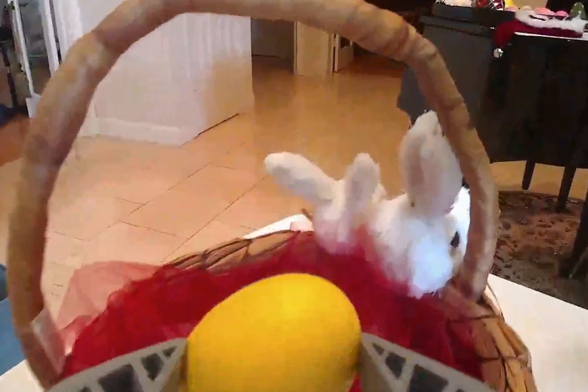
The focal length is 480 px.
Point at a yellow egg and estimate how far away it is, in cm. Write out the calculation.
Pixel: (272, 355)
Edge pixels: (186, 354), (351, 382)
Size in pixels = √((351 - 186)² + (382 - 354)²) = 167 px
Real size ≈ 4.3 cm
Depth = focal length × real size / size in pixels = 480 × 4.3 / 167 = 12.4 cm
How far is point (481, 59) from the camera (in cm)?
116.9
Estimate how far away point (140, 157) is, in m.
3.02
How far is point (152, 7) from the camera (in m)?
0.14
